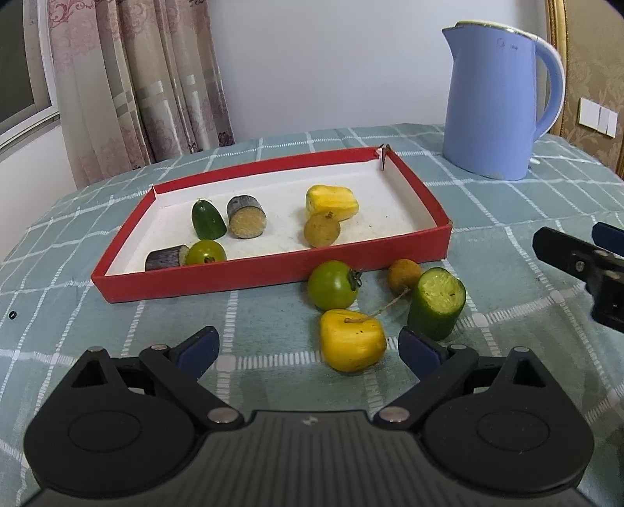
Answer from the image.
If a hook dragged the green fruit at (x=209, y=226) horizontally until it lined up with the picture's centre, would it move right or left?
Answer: right
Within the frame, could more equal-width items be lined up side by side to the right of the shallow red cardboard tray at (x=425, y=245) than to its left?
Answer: no
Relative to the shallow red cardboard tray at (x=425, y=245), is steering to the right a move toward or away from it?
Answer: toward
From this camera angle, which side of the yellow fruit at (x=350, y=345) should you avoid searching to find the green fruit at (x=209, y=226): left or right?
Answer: right
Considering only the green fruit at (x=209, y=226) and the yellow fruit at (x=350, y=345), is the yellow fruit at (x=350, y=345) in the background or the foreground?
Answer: the foreground
